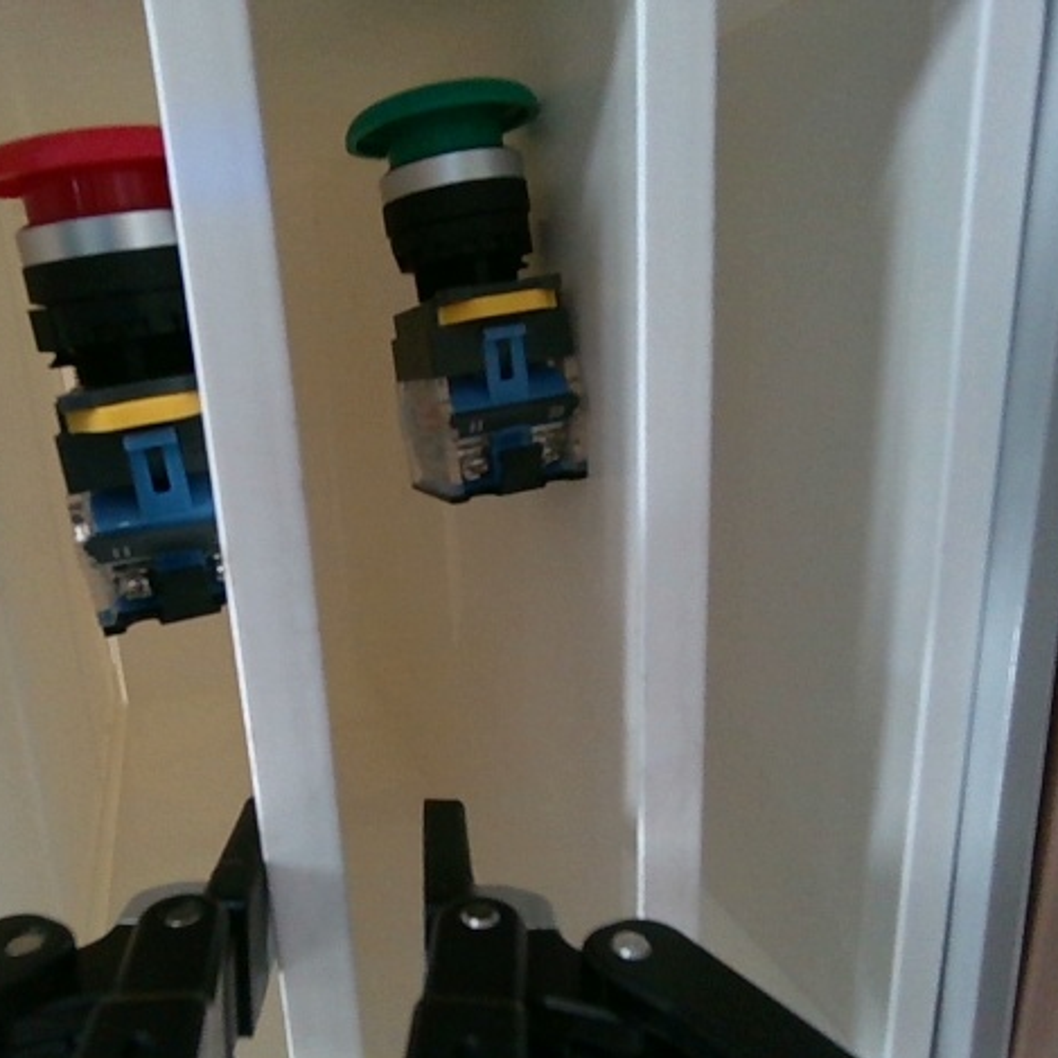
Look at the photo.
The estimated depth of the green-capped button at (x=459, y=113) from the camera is 16.1 centimeters.
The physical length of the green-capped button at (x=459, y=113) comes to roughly 3.6 centimeters.
